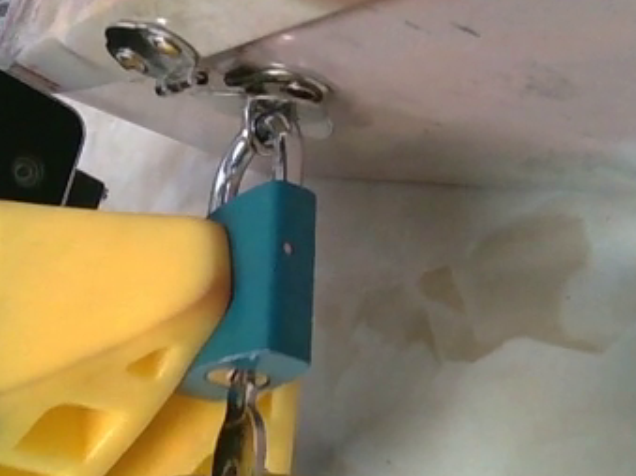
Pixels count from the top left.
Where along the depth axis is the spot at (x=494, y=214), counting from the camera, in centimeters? 14.9
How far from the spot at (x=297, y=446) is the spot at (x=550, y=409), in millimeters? 71
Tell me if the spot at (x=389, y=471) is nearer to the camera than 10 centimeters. no
